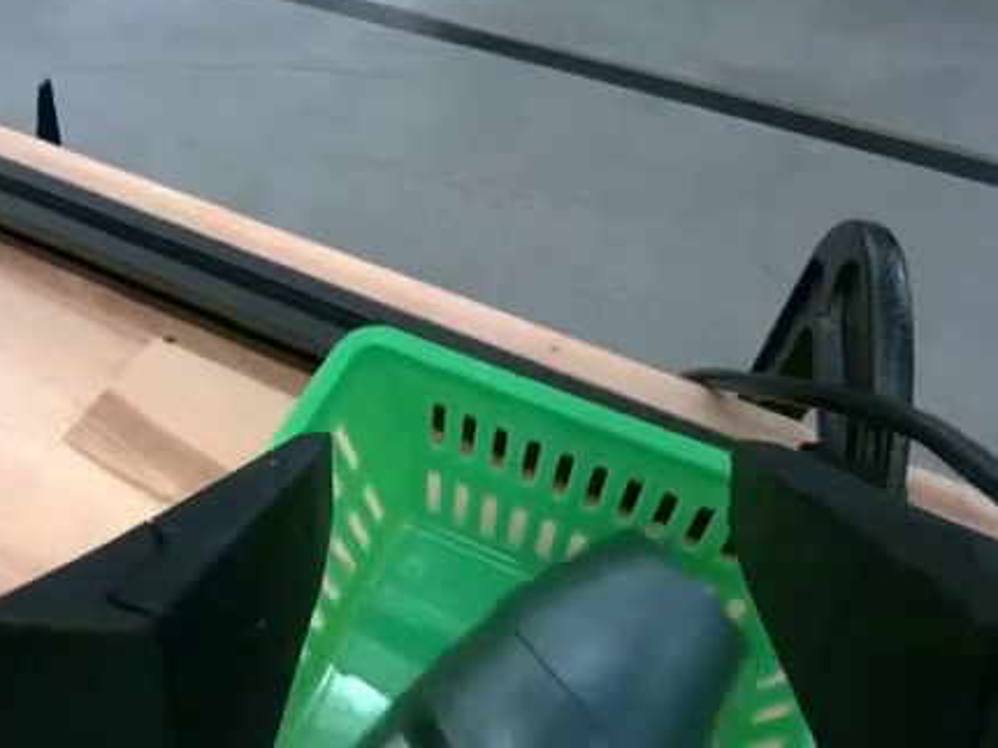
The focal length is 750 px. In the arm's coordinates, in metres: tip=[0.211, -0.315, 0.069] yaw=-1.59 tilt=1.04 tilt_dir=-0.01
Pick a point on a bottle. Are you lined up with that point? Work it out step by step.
Bottle: at (586, 644)
Where the gripper would land if lowered vertically: (520, 582)
Error right in the image ≈ 0.010 m
Error up in the image ≈ -0.015 m
Image right, in the arm's axes = (cos(yaw), sin(yaw)) = (cos(-1.59), sin(-1.59)) = (-0.019, -1.000)
Image up, in the arm's axes = (-sin(yaw), cos(yaw)) = (1.000, -0.019)
Move = error right × image right + error up × image up = 0.010 × (-0.019, -1.000) + (-0.015) × (1.000, -0.019) = (-0.015, -0.010) m
Target = tip + move = (0.211, -0.315) + (-0.015, -0.010) = (0.196, -0.325) m
Distance to move = √((-0.015)² + (-0.010)²) = 0.018 m
Lined up (within 0.02 m)? 0.018 < 0.02, so yes
